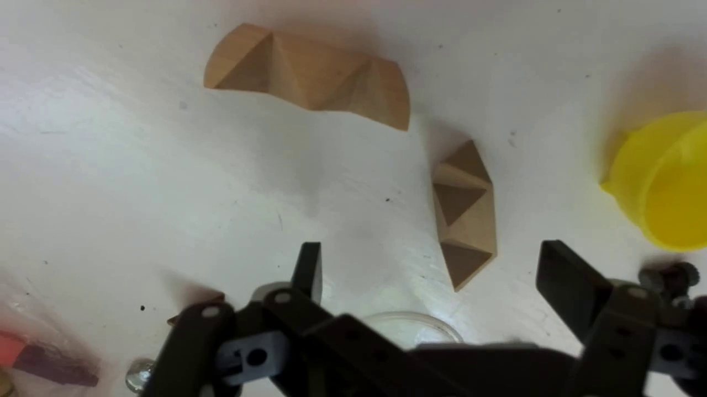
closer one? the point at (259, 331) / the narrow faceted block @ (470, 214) The point at (259, 331)
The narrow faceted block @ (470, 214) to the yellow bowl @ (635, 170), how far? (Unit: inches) About 2.7 inches
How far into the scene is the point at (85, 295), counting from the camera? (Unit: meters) About 0.188 meters
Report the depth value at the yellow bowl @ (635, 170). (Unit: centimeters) About 16.2 centimeters
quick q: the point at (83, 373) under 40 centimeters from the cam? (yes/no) Yes
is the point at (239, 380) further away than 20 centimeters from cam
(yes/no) No
